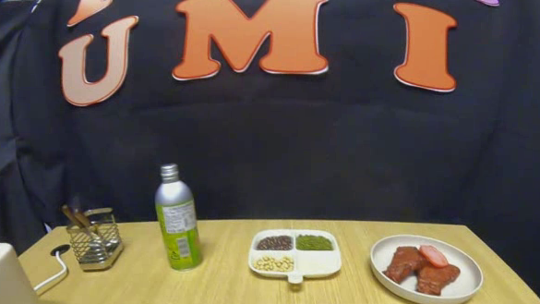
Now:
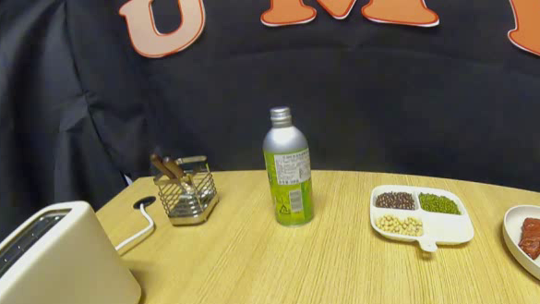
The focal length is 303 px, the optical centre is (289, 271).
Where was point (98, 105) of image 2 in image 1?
[25, 150]
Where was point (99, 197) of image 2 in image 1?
[21, 242]
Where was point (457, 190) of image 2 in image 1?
[335, 229]
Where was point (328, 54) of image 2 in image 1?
[225, 107]
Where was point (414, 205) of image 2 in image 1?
[291, 246]
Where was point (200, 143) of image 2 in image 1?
[112, 193]
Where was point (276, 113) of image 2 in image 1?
[165, 169]
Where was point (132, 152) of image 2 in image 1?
[52, 200]
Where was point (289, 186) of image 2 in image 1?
[176, 234]
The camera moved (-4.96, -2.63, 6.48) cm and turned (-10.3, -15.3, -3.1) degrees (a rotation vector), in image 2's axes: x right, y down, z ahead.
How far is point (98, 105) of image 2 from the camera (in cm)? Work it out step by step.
Same point in image 1: (25, 150)
Lens distortion: too large to triangulate
Estimated depth ≈ 65.9 cm
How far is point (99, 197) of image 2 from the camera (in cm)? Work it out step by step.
Same point in image 1: (21, 242)
Lens distortion: too large to triangulate
Estimated depth ≈ 81.4 cm
